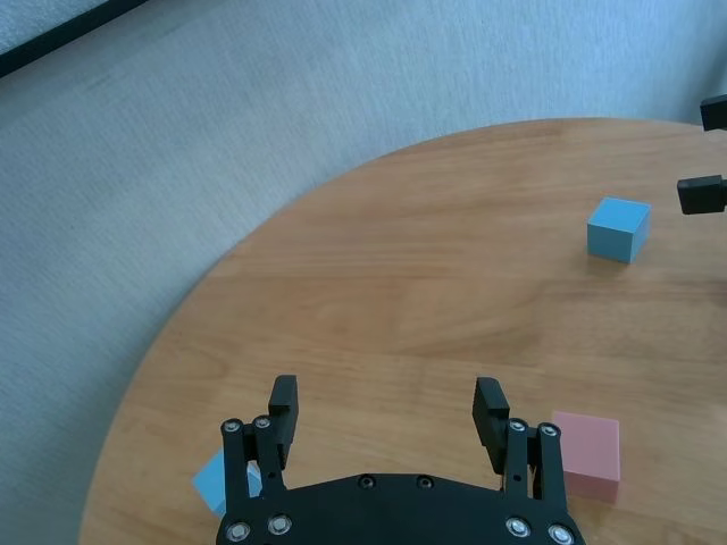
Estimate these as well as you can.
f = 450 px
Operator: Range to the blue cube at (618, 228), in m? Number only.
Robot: 0.296
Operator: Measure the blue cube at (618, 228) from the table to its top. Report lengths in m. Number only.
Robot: 0.031
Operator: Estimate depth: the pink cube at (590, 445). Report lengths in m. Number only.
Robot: 0.211
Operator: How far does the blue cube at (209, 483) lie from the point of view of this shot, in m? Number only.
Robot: 0.269
